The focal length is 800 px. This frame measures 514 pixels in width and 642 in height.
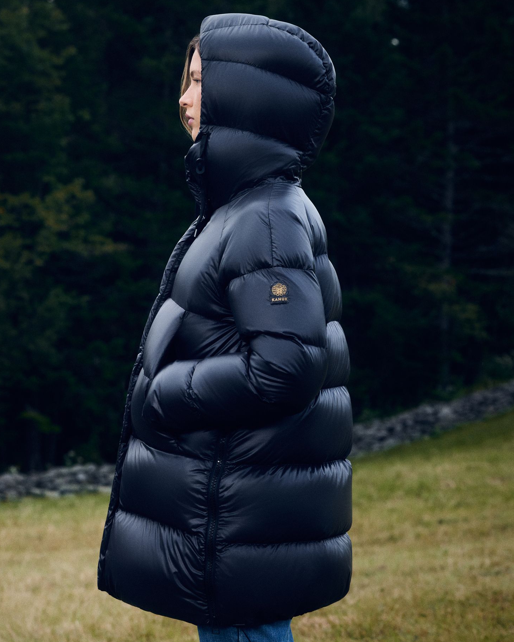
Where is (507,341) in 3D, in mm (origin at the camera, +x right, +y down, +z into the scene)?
(8092, 649, 25935)

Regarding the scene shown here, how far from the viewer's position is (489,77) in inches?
999

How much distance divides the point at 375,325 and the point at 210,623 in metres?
23.8

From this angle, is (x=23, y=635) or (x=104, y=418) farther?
(x=104, y=418)

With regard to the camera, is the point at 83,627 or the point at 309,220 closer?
the point at 309,220

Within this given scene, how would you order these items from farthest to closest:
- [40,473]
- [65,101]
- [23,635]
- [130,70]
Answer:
[130,70]
[65,101]
[40,473]
[23,635]

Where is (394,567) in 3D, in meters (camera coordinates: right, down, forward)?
(1.02, 1.83, 5.98)

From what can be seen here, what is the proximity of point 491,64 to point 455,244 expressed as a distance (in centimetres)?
588

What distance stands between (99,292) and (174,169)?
4739 mm

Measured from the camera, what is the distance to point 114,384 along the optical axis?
24.3 meters

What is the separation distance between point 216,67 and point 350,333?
24597 millimetres

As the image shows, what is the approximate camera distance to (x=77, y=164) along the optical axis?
24.8 meters

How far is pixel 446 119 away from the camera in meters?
25.8

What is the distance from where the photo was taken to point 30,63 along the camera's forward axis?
22.7m

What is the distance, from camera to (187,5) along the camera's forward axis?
998 inches

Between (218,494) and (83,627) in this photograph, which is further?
(83,627)

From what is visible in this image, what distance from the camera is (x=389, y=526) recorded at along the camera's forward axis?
26.8 ft

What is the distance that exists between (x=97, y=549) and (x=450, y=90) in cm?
2073

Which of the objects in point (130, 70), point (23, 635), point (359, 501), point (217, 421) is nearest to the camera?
point (217, 421)

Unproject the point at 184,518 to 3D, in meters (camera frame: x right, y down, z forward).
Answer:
(-0.19, 0.52, 2.11)

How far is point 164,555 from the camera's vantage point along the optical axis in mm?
2142

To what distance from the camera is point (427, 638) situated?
3.84m

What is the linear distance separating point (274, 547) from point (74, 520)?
25.1ft
